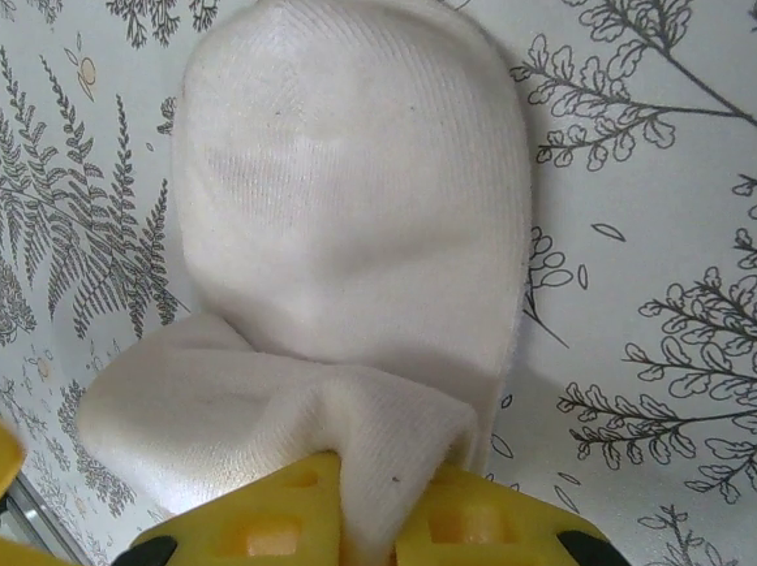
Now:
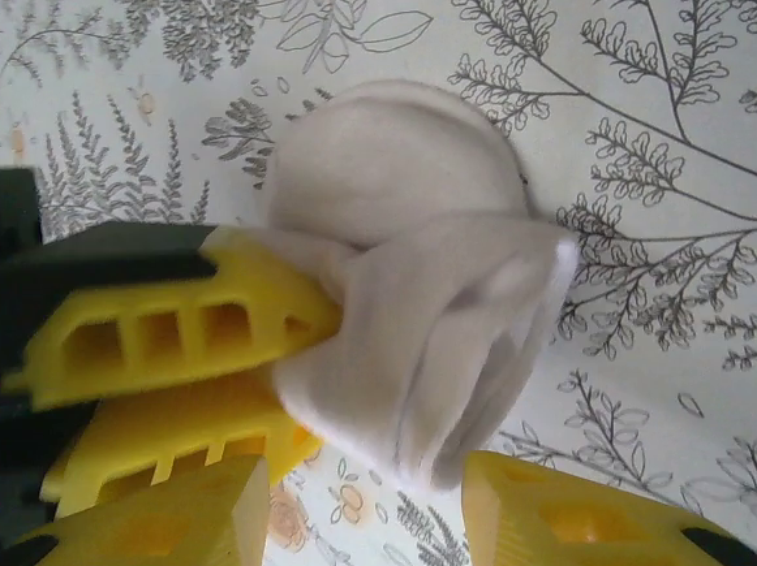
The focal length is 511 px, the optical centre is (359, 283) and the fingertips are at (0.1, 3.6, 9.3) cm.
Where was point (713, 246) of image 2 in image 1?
out of view
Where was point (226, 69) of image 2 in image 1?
[185, 32]
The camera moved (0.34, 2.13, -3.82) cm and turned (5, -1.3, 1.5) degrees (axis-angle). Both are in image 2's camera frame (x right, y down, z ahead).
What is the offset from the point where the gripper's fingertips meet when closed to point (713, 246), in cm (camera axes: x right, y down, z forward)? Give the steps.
In image 1: out of view, so can't triangulate
Depth by eye ≈ 9.4 cm
Right of the camera = (x - centre x) · depth / focal length = (713 - 359) · 9.4 / 511 = 6.5 cm
Down from the camera = (y - centre y) · depth / focal length = (246 - 283) · 9.4 / 511 = -0.7 cm
Offset = (right, down, depth) - fingertips = (6.5, -0.7, 9.4) - (0.1, 3.6, 9.3) = (6.4, -4.3, 0.1) cm
If I closed now, would that point be between the fingertips? no
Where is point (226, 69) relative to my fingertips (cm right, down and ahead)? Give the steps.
In image 1: (185, 32)
Lens distortion: small
With the camera's turn undone = (185, 32) rotated by (-5, 1.3, -1.5) degrees = (198, 91)
Parallax in x = 198 - 226 = -28 px
Pixels from centre = 198 - 359 = -161 px
Depth = (focal length · move right - pixels from centre · move ahead) / parallax = (511 · 0.34 - (-161) · (-3.82)) / (-28) = (173.74 - 615.02) / (-28) = -441.28 / (-28) = 15.8 cm
Right of the camera = (x - centre x) · depth / focal length = (226 - 359) · 15.8 / 511 = -4.1 cm
Down from the camera = (y - centre y) · depth / focal length = (69 - 283) · 15.8 / 511 = -6.6 cm
Offset = (right, down, depth) - fingertips = (-4.1, -6.6, 15.8) - (0.1, 3.6, 9.3) = (-4.2, -10.2, 6.5) cm
If I closed now, would that point be between the fingertips? no
